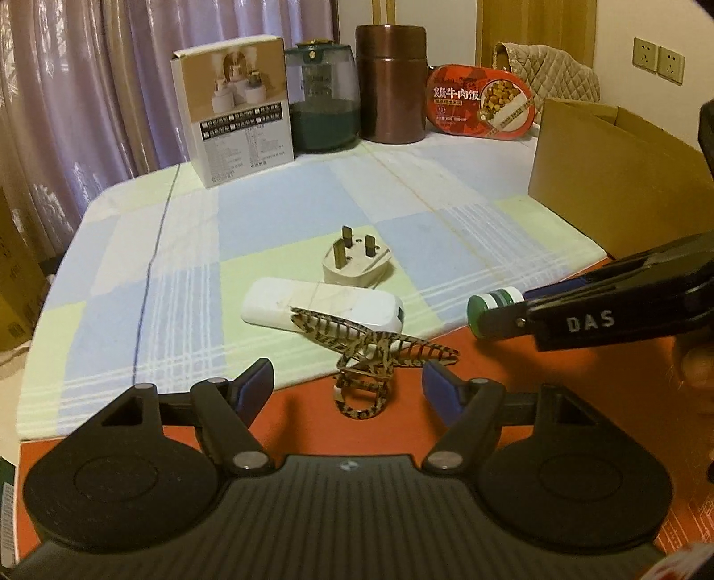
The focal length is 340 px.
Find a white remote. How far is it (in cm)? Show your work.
Position in the image: (268, 300)
Endpoints: (244, 300), (403, 317)
Size in the image = sqrt((403 - 244)^2 + (317 - 300)^2) = 160 px
Physical size: about 11.4 cm
Distance = focal length * physical size / size in the image = 340 * 11.4 / 160 = 24.2 cm
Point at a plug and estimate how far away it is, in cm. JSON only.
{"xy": [358, 263], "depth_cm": 25.2}
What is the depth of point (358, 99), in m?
0.461
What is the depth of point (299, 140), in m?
0.454
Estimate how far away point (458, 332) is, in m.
0.225
